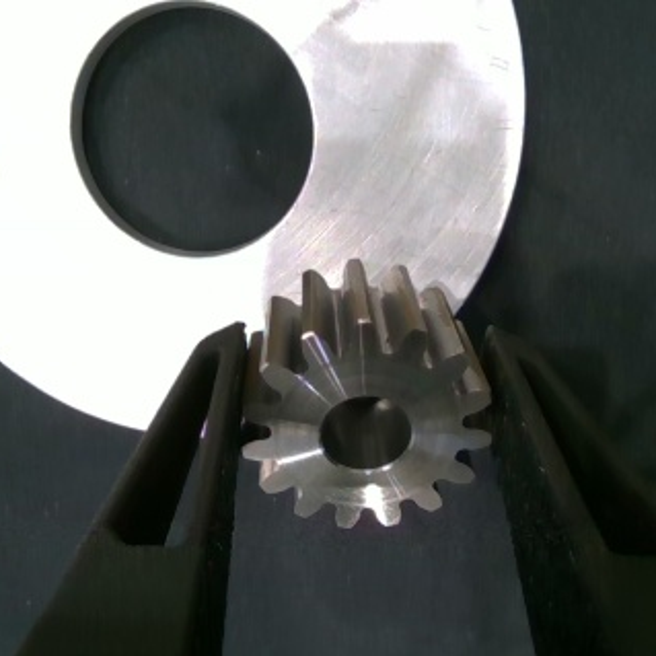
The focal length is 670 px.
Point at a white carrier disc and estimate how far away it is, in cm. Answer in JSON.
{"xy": [410, 167], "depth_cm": 13.7}
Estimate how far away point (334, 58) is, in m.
0.131
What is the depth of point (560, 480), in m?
0.087
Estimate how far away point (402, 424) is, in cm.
11.3
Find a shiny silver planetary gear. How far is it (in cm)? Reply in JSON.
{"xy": [365, 428], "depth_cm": 11.7}
